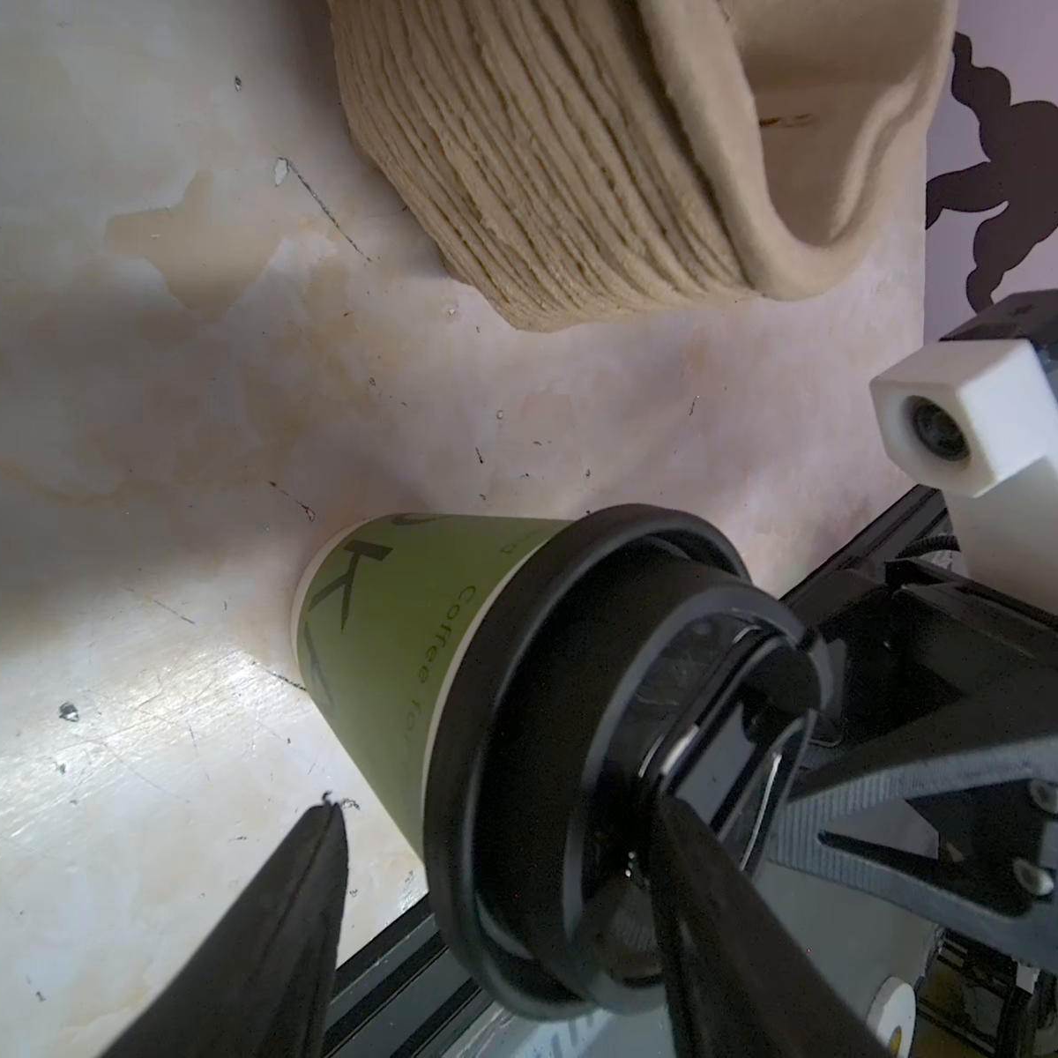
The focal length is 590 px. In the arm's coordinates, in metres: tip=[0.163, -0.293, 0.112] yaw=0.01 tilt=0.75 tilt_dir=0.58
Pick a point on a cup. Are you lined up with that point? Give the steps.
Cup: pixel (396, 631)
Going straight down, the gripper lands at: (485, 846)
Error right in the picture ≈ 0.003 m
Error up in the picture ≈ 0.025 m
Picture right, in the arm's axes = (cos(yaw), sin(yaw)) = (cos(0.01), sin(0.01)) = (1.000, 0.010)
Picture up, in the arm's axes = (-sin(yaw), cos(yaw)) = (-0.010, 1.000)
Move = error right · picture right + error up · picture up = 0.003 · (1.000, 0.010) + 0.025 · (-0.010, 1.000) = (0.003, 0.025) m
New position = tip + move = (0.163, -0.293) + (0.003, 0.025) = (0.166, -0.268) m
Length of the move = √(0.003² + 0.025²) = 0.025 m
Lined up (within 0.02 m)? 0.025 ≥ 0.02, so no
